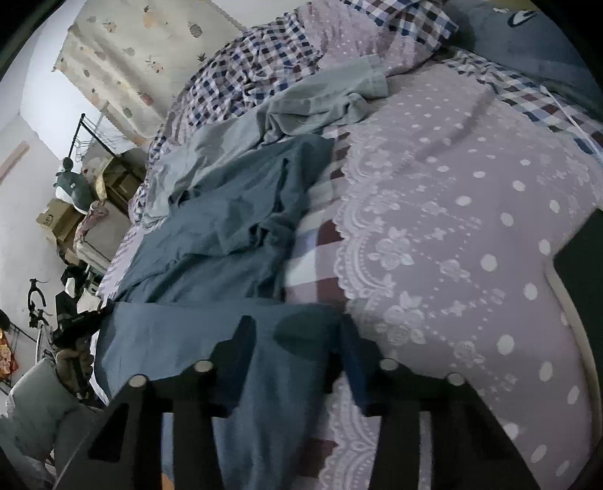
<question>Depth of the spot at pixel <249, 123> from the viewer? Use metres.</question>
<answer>about 0.526 m</answer>
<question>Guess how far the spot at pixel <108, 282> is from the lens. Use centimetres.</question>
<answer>about 68.2 cm</answer>
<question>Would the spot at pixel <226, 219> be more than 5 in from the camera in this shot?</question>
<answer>yes</answer>
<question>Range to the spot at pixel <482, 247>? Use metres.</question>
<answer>about 0.093 m</answer>
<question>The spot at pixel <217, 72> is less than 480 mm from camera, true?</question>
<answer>no</answer>
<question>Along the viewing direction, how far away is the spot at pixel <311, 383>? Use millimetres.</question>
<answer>about 100 mm</answer>
